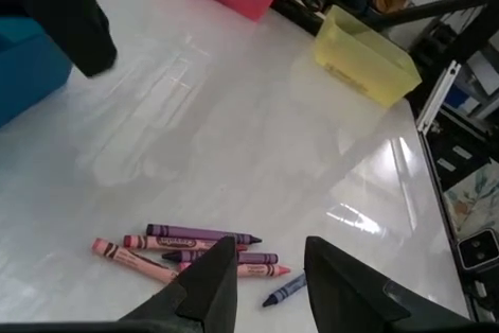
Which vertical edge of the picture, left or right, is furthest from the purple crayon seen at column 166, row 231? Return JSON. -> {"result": "right"}
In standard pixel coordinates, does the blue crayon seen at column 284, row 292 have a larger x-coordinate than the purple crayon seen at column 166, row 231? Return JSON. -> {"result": "yes"}
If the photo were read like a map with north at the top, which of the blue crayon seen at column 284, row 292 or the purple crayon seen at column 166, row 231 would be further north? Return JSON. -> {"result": "the purple crayon"}
